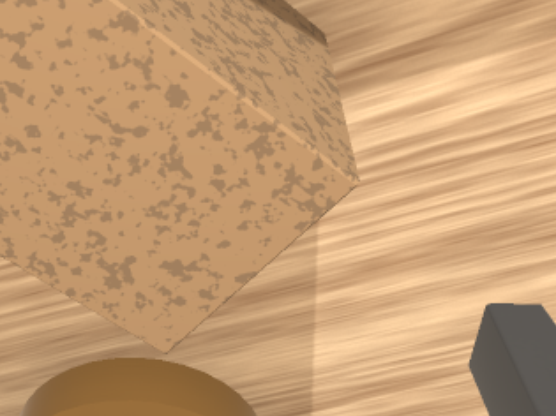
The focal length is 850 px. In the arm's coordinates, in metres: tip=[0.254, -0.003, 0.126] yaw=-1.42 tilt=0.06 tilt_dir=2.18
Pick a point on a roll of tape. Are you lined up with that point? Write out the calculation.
Roll of tape: pixel (138, 408)
Where the gripper would land: (182, 72)
Gap right in the image ≈ -0.016 m
Gap up in the image ≈ -0.179 m
Image right, in the arm's axes = (cos(yaw), sin(yaw)) = (cos(-1.42), sin(-1.42)) = (0.150, -0.989)
Image up, in the arm's axes = (-sin(yaw), cos(yaw)) = (0.989, 0.150)
Move = gap right × image right + gap up × image up = -0.016 × (0.150, -0.989) + (-0.179) × (0.989, 0.150) = (-0.179, -0.011) m
Goal = tip + move = (0.254, -0.003) + (-0.179, -0.011) = (0.075, -0.014) m
Length of the move = √((-0.179)² + (-0.011)²) = 0.179 m
Lined up (within 0.02 m)? 0.179 ≥ 0.02, so no
